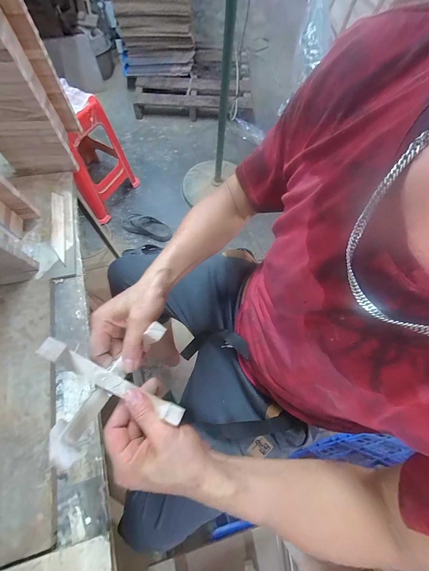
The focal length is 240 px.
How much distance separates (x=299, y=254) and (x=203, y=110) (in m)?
1.646

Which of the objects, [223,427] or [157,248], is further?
[157,248]

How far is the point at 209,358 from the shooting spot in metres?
0.535

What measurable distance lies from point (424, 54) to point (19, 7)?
66.9cm

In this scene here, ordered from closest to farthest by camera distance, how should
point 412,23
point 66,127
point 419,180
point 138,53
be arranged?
point 419,180 < point 412,23 < point 66,127 < point 138,53

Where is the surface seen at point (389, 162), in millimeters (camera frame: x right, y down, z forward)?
(116, -81, 162)

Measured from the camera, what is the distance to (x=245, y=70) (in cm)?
160.2

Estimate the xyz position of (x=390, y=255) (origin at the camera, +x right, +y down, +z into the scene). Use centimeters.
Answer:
(11.3, -1.9, 15.7)

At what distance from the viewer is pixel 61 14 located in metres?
1.322

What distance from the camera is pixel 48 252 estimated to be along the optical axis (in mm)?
542

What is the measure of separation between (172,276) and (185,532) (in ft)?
1.508

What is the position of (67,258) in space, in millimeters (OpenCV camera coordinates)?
(-330, -60, 545)

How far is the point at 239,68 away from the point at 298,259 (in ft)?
6.183

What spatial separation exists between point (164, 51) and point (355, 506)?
6.432 ft

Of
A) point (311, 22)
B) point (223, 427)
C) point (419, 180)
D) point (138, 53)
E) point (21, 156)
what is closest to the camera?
point (419, 180)

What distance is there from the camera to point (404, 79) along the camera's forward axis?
177mm

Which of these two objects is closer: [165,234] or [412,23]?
[412,23]

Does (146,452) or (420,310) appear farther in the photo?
(146,452)

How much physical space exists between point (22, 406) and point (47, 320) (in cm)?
15.8

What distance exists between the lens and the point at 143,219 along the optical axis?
51.17 inches

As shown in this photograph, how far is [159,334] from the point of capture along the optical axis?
29.7cm

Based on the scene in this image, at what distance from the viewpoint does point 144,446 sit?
26.3 cm

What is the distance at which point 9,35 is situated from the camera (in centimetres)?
46.3
